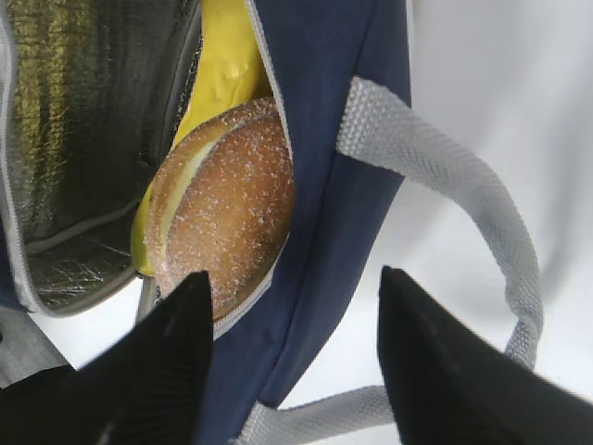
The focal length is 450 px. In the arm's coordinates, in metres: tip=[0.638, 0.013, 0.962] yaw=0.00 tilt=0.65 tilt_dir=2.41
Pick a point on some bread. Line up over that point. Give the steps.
Bread: pixel (227, 209)
Where the gripper would land: (432, 244)
Offset right in the picture ≈ -0.043 m
Offset up in the picture ≈ 0.024 m
Picture right, in the arm's axes = (cos(yaw), sin(yaw)) = (cos(0.00), sin(0.00)) = (1.000, 0.000)
Picture up, in the arm's axes = (-sin(yaw), cos(yaw)) = (0.000, 1.000)
Move = offset right · picture right + offset up · picture up = -0.043 · (1.000, 0.000) + 0.024 · (0.000, 1.000) = (-0.043, 0.024) m
New position = tip + move = (0.638, 0.013) + (-0.043, 0.024) = (0.595, 0.037) m
Distance to move = √((-0.043)² + 0.024²) = 0.049 m
Lined up already (within 0.02 m)? 0.049 ≥ 0.02, so no
